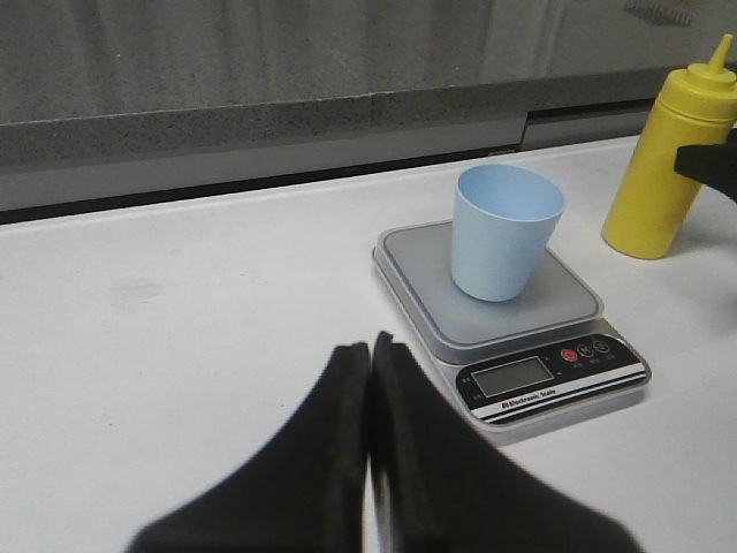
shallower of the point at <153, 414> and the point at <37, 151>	point at <153, 414>
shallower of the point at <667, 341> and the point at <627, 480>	point at <627, 480>
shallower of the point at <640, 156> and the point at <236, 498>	point at <236, 498>
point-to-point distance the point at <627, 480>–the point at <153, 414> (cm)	30.1
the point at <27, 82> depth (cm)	53.8
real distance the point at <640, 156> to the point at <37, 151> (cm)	52.1
